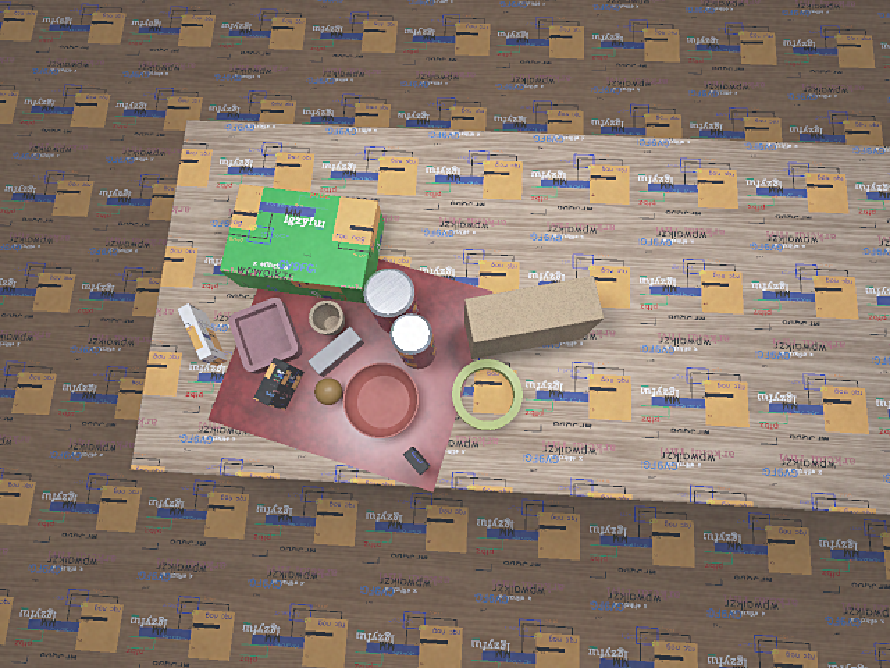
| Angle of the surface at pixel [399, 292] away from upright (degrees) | 90 |
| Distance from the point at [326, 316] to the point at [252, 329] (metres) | 0.110 |
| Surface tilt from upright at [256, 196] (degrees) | 90 |
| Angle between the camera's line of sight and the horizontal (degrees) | 78 |
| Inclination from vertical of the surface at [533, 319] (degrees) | 90 |
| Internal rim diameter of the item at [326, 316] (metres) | 0.039 |
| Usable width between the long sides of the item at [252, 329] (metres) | 0.065 |
